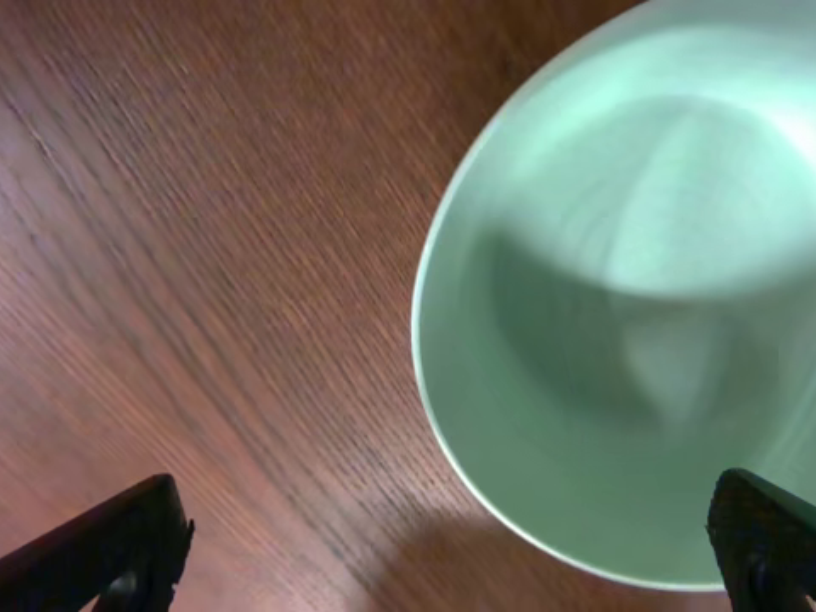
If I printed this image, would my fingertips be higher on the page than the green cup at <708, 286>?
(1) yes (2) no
2
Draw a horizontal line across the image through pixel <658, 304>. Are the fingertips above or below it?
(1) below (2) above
1
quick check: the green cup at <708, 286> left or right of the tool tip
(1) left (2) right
2
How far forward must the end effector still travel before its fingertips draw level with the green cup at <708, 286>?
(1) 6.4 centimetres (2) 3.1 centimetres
1
